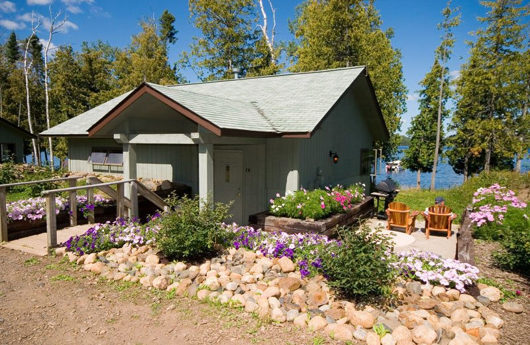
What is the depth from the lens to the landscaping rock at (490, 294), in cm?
404.3
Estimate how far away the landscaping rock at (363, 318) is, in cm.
346.5
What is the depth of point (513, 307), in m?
3.79
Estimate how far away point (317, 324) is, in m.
3.44
